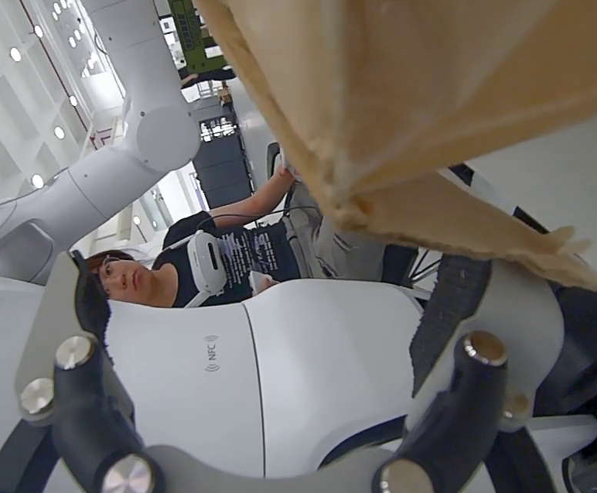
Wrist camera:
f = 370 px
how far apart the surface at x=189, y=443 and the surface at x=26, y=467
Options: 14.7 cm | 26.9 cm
26.9 cm
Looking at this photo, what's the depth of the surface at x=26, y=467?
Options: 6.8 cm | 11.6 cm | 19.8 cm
6.8 cm
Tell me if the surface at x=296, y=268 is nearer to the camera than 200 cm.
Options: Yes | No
Yes
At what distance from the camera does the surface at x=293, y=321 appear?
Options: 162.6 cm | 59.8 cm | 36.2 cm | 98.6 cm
36.2 cm
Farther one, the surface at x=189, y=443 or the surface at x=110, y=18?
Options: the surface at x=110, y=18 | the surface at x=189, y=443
the surface at x=110, y=18
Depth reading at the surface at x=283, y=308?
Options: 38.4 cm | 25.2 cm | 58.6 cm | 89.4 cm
38.4 cm
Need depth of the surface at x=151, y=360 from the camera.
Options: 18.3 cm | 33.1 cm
33.1 cm
